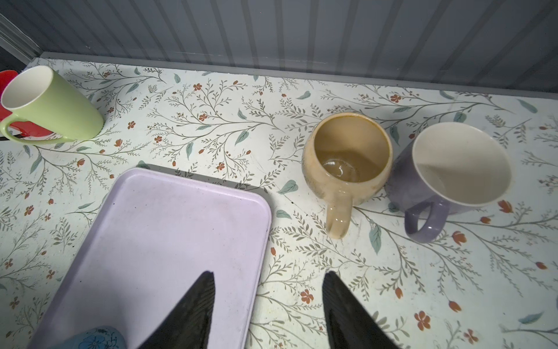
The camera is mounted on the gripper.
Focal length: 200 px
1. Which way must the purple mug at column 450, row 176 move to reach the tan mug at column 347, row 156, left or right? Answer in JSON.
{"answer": "left"}
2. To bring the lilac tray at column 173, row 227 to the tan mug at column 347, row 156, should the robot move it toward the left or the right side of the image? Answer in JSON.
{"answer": "right"}
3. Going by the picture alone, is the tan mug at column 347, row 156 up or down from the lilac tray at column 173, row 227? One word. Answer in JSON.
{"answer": "up"}
